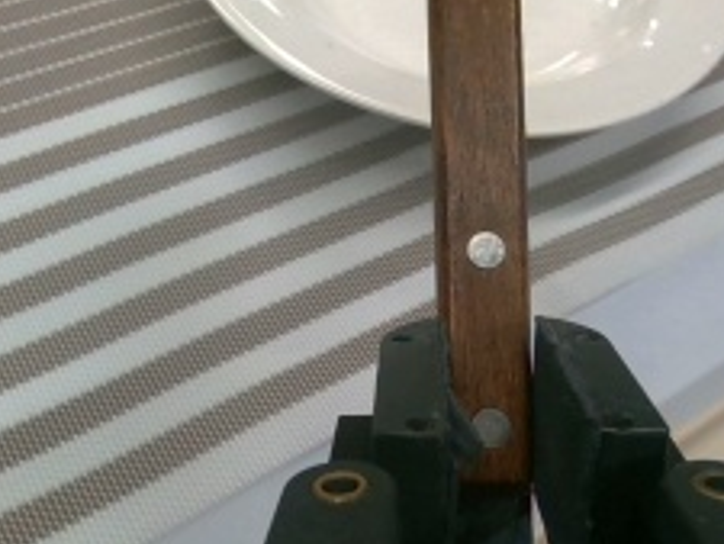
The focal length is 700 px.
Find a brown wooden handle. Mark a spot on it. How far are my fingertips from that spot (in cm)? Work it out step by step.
Where the fingertips would meet: pixel (480, 383), depth ~ 11.2 cm
Brown wooden handle: pixel (481, 226), depth ~ 10.3 cm
Ahead = object depth - fingertip depth = 10.3 - 11.2 = -0.9 cm
Right of the fingertips ~ -0.1 cm
Down from the fingertips ~ -2.3 cm
Distance = sqrt(ahead**2 + right**2 + down**2) = sqrt((-0.9)**2 + (-0.1)**2 + (-2.3)**2) = 2.5 cm
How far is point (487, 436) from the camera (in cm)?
10.1
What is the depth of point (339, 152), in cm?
24.9
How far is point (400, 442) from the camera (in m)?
0.076
